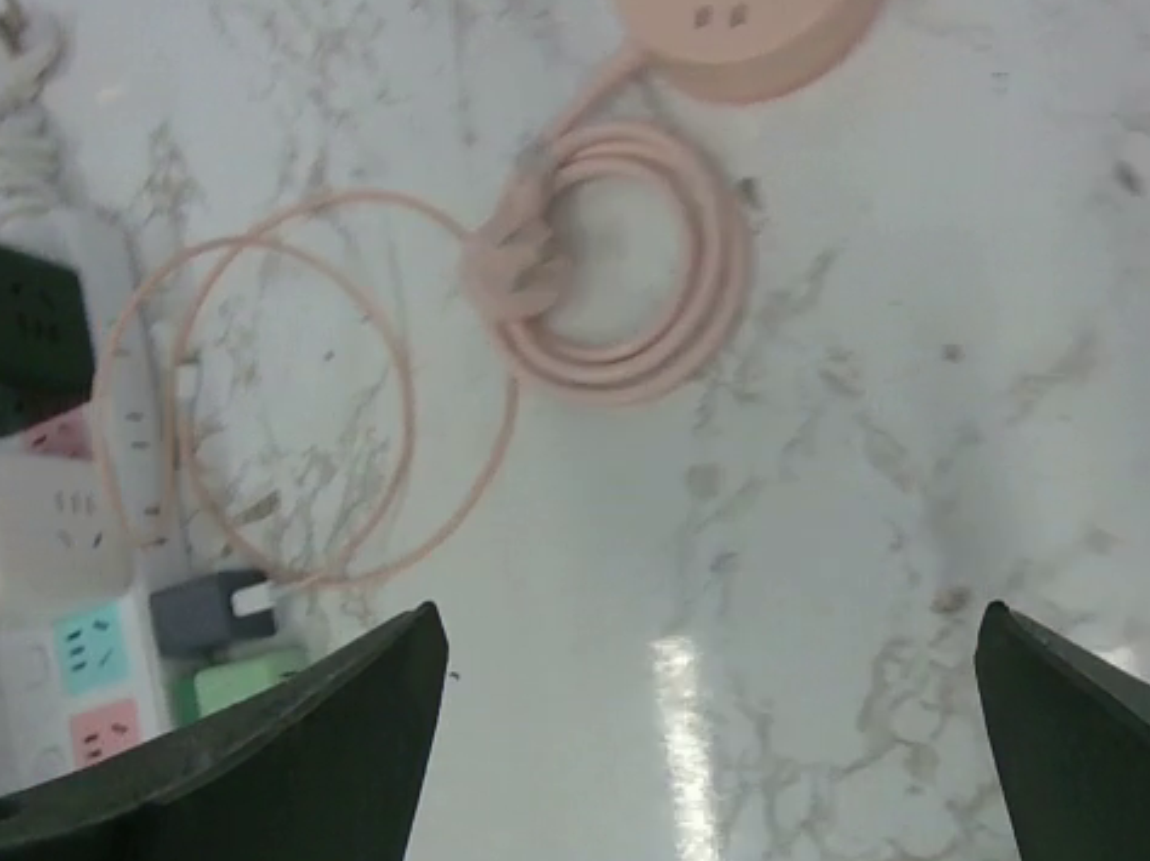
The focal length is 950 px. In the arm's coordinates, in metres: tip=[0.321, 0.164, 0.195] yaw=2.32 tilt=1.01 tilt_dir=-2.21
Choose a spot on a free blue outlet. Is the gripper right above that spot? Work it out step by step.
Free blue outlet: at (88, 639)
Going straight down, the gripper lands at: (858, 621)
Offset right in the picture: about -0.302 m
Offset up in the picture: about -0.007 m
Picture right, in the arm's axes = (cos(yaw), sin(yaw)) = (cos(2.32), sin(2.32)) = (-0.681, 0.732)
Picture up, in the arm's axes = (-sin(yaw), cos(yaw)) = (-0.732, -0.681)
Move = offset right * picture right + offset up * picture up = -0.302 * (-0.681, 0.732) + (-0.007) * (-0.732, -0.681) = (0.211, -0.216) m
Target = tip + move = (0.321, 0.164) + (0.211, -0.216) = (0.532, -0.052) m
Length of the move = sqrt(0.211^2 + (-0.216)^2) = 0.302 m
Lined up (within 0.02 m)? 0.302 >= 0.02, so no
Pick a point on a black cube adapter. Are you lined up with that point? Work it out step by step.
Black cube adapter: at (20, 340)
Going straight down, the gripper lands at: (858, 621)
Offset right in the picture: about -0.305 m
Offset up in the picture: about 0.106 m
Picture right, in the arm's axes = (cos(yaw), sin(yaw)) = (cos(2.32), sin(2.32)) = (-0.681, 0.732)
Picture up, in the arm's axes = (-sin(yaw), cos(yaw)) = (-0.732, -0.681)
Move = offset right * picture right + offset up * picture up = -0.305 * (-0.681, 0.732) + 0.106 * (-0.732, -0.681) = (0.130, -0.295) m
Target = tip + move = (0.321, 0.164) + (0.130, -0.295) = (0.451, -0.131) m
Length of the move = sqrt(0.130^2 + (-0.295)^2) = 0.322 m
Lined up (within 0.02 m)? 0.322 >= 0.02, so no
